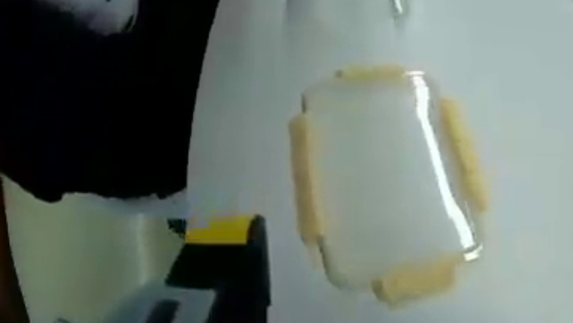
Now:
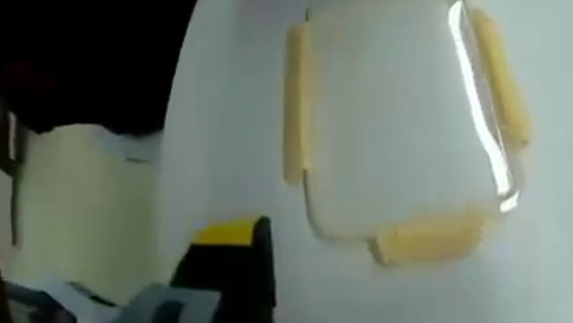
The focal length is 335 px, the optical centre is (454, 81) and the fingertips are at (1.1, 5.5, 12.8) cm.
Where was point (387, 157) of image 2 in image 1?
[380, 222]
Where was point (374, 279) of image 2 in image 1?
[380, 315]
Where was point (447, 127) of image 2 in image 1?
[423, 196]
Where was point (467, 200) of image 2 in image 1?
[442, 252]
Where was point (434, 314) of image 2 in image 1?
out of view
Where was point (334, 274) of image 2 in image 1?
[348, 313]
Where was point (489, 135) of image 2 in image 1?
[454, 203]
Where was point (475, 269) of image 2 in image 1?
[453, 304]
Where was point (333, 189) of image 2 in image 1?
[342, 247]
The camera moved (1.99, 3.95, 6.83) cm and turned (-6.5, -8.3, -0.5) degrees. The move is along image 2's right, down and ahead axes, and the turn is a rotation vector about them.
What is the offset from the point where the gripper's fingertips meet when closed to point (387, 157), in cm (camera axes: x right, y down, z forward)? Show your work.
In image 1: (380, 222)
Lens distortion: too large to triangulate
Depth by eye ≈ 21.2 cm
Right of the camera ≈ -4.4 cm
Down from the camera ≈ 5.0 cm
Offset = (right, down, depth) - fingertips = (-4.4, 5.0, 21.2) - (1.1, 5.5, 12.8) = (-5.5, -0.5, 8.4) cm
Between the fingers? no
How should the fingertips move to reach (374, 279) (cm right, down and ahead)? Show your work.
In image 1: (380, 315)
Lens distortion: too large to triangulate
Depth by eye ≈ 17.1 cm
Right of the camera ≈ -4.8 cm
Down from the camera ≈ 11.9 cm
Offset = (right, down, depth) - fingertips = (-4.8, 11.9, 17.1) - (1.1, 5.5, 12.8) = (-5.9, 6.4, 4.3) cm
Between the fingers? no
